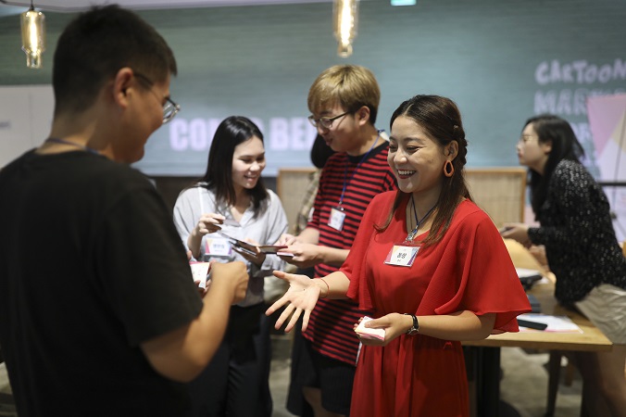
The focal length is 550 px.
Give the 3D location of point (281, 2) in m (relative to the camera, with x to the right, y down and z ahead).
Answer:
(-0.30, -1.93, 5.12)

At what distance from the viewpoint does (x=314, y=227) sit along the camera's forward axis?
8.02 ft

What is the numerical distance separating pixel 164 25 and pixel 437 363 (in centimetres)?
459

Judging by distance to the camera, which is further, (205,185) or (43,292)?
(205,185)

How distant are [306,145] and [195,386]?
127 inches

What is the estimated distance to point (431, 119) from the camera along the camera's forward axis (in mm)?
1590

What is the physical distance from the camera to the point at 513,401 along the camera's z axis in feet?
11.8

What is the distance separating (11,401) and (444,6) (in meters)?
4.53

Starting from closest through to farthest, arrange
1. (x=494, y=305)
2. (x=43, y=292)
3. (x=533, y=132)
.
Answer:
(x=43, y=292) < (x=494, y=305) < (x=533, y=132)

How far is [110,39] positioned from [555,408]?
351cm

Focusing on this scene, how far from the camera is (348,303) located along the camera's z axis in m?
2.18

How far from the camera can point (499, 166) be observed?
5.05 metres

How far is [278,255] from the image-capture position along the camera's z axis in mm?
2184

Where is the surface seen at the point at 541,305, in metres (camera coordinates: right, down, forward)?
(1.17, 0.49, 2.79)

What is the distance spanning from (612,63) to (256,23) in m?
3.21

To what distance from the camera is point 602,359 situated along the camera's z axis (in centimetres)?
253

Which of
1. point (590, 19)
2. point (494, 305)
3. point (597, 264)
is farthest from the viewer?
point (590, 19)

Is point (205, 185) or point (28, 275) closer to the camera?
point (28, 275)

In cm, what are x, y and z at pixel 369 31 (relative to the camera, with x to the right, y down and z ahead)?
(52, -163, 503)

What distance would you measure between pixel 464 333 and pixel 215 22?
445 cm

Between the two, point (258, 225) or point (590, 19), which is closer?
point (258, 225)

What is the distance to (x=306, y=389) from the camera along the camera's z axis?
2.42 metres

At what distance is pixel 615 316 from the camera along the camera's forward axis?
2.48 metres
